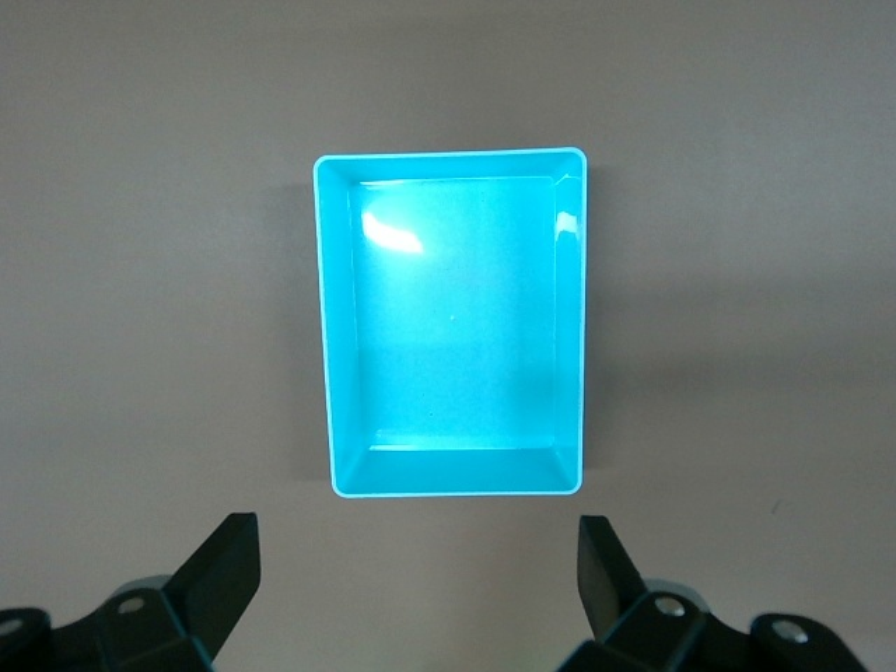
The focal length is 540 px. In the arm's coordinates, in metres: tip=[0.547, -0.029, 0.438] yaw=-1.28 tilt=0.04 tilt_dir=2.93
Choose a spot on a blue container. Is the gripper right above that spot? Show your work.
Blue container: at (452, 252)
Going straight down, the gripper lands at: (451, 349)
Gap right in the picture: about 0.004 m
Gap up in the picture: about 0.105 m
Picture right, in the arm's axes = (cos(yaw), sin(yaw)) = (cos(-1.28), sin(-1.28)) = (0.287, -0.958)
Picture up, in the arm's axes = (-sin(yaw), cos(yaw)) = (0.958, 0.287)
Move = gap right * picture right + gap up * picture up = 0.004 * (0.287, -0.958) + 0.105 * (0.958, 0.287) = (0.102, 0.026) m
New position = tip + move = (0.547, -0.029) + (0.102, 0.026) = (0.649, -0.003) m
Length of the move = sqrt(0.102^2 + 0.026^2) = 0.105 m
Lined up (within 0.02 m)? 0.105 >= 0.02, so no
